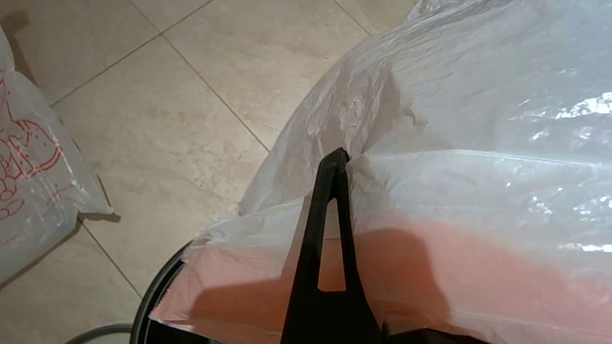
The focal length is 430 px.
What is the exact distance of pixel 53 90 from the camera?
0.783 metres

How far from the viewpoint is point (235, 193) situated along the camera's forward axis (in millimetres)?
745

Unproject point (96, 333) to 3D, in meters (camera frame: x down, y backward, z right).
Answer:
(0.256, -0.674, -0.331)

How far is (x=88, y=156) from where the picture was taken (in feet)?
2.484

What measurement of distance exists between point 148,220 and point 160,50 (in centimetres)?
32.4

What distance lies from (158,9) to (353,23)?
386mm

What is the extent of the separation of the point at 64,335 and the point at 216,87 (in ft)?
1.599

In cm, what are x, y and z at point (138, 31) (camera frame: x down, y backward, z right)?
(-26.8, -82.8, -31.9)

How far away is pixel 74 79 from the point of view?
79.0 centimetres

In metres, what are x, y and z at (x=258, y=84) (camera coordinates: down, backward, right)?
(-0.165, -0.814, -0.088)

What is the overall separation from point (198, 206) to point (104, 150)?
19.7 centimetres

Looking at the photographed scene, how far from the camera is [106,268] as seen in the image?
2.336 feet

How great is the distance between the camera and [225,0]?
864mm

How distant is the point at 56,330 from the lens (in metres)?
0.675

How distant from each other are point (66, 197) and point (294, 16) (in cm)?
53.5

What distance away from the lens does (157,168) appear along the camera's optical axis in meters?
0.755

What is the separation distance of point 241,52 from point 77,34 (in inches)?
12.15

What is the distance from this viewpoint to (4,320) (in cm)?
67.7
